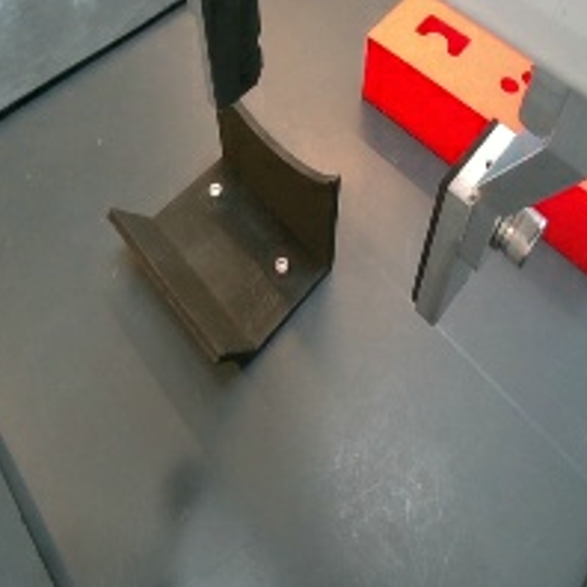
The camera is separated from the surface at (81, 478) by 11.2in.
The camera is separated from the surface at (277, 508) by 10.9in.
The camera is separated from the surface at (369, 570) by 10.3in.
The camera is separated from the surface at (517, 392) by 11.9in.
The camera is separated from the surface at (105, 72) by 17.2in.
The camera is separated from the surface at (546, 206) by 13.2in.
